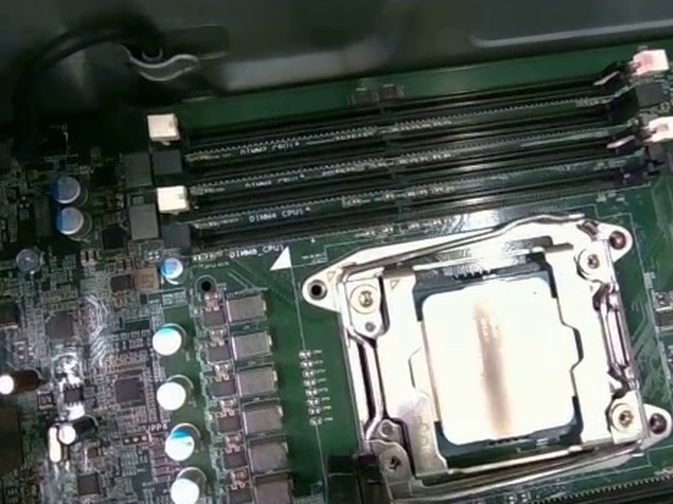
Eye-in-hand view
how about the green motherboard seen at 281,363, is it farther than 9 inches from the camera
nope

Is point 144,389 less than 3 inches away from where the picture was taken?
nope

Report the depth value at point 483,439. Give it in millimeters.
about 163 millimeters

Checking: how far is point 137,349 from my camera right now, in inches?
about 6.4 inches

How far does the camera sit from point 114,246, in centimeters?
about 16.5 centimeters

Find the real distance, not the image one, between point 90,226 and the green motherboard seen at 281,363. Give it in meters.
about 0.069 meters

